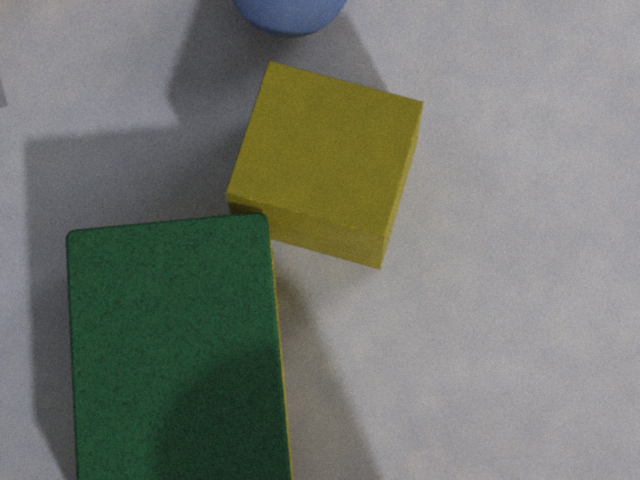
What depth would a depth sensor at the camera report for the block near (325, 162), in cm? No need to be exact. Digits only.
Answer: 42
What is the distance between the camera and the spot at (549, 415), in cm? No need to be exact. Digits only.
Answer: 44
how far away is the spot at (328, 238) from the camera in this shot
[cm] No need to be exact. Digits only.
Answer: 43
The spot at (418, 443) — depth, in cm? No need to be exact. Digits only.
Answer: 44
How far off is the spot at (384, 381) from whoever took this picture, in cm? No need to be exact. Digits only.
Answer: 44
